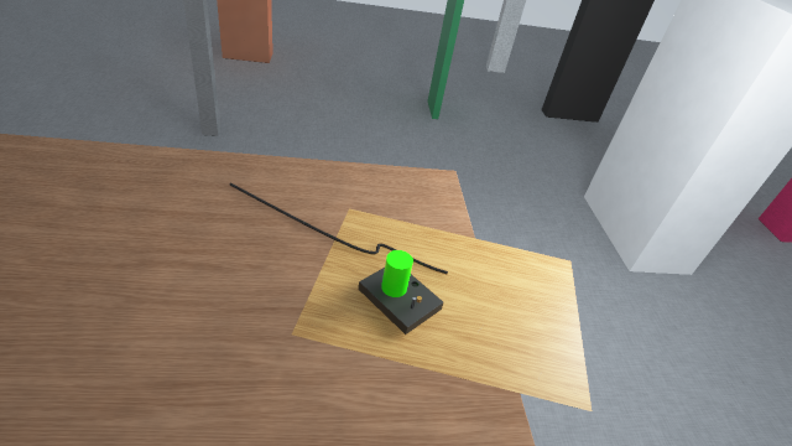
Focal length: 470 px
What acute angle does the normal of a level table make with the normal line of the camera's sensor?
51 deg
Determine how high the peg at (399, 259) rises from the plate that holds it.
66 millimetres
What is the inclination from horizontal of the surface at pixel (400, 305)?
0 deg
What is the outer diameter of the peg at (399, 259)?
42 millimetres
